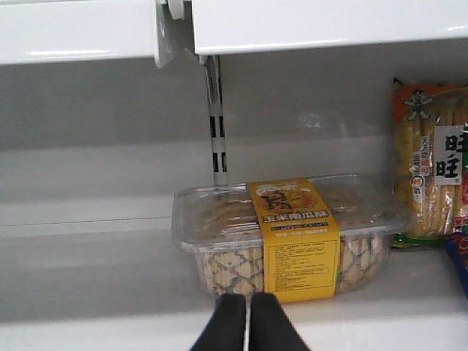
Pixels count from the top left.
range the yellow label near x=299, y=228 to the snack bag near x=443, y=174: 24.8 cm
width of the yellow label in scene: 7.6 cm
